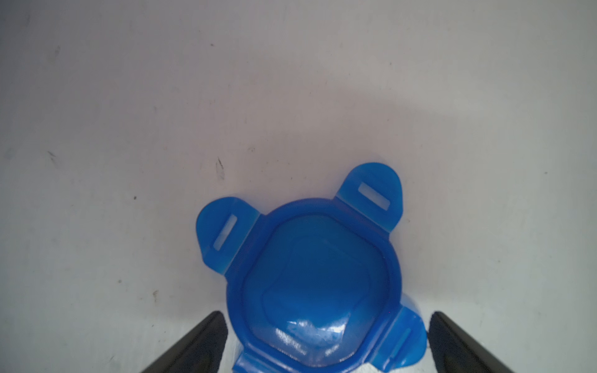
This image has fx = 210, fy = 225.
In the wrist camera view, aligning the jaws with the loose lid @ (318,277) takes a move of 0.1cm to the right and 1.1cm up.
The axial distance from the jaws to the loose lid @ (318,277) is 1.2cm.
